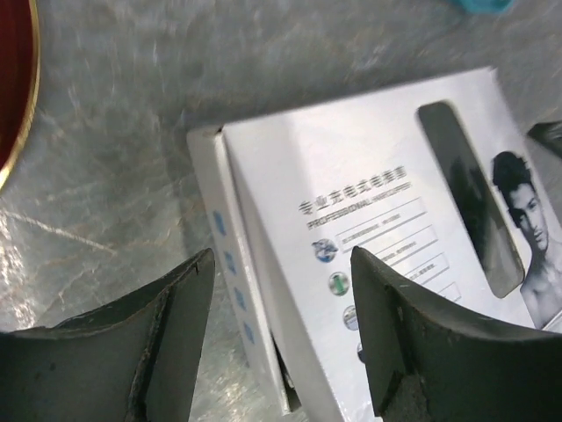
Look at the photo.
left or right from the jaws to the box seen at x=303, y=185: right
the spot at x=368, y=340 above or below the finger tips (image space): below
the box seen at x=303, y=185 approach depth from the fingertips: 0.059m
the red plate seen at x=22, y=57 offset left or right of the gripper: left: 0.128m
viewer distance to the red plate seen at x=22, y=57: 0.168m
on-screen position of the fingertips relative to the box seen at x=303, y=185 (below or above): below
